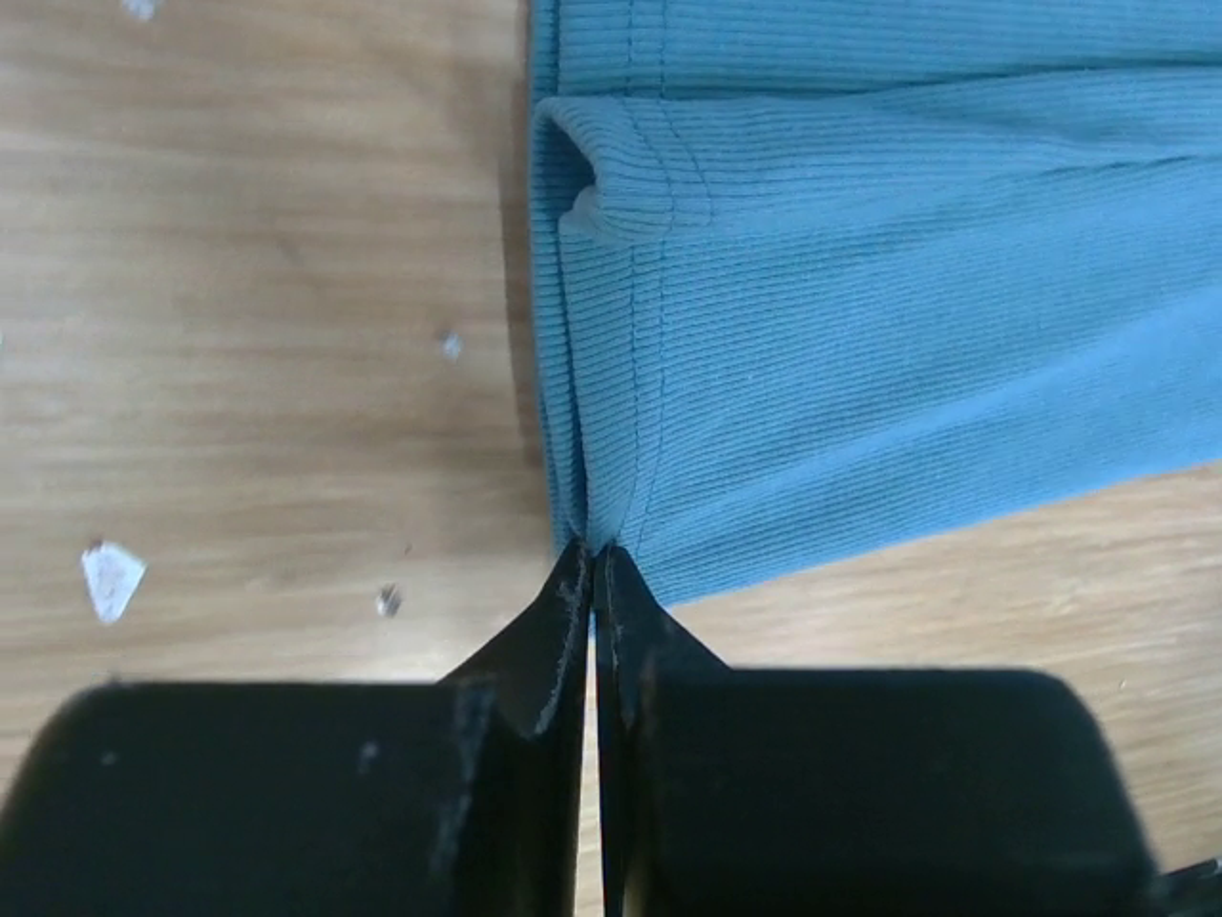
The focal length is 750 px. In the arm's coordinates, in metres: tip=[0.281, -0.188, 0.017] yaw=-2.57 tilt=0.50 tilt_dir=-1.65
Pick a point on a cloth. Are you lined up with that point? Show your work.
Cloth: pixel (881, 256)
Going straight down, the gripper lands at: (586, 536)
Error right in the picture ≈ 0.058 m
Error up in the picture ≈ 0.054 m
Picture right, in the arm's axes = (cos(yaw), sin(yaw)) = (cos(-2.57), sin(-2.57)) = (-0.841, -0.541)
Picture up, in the arm's axes = (-sin(yaw), cos(yaw)) = (0.541, -0.841)
Move = error right × picture right + error up × picture up = 0.058 × (-0.841, -0.541) + 0.054 × (0.541, -0.841) = (-0.020, -0.077) m
Goal = tip + move = (0.281, -0.188) + (-0.020, -0.077) = (0.261, -0.265) m
Distance to move = √((-0.020)² + (-0.077)²) = 0.080 m
Lined up (within 0.02 m)? 0.080 ≥ 0.02, so no
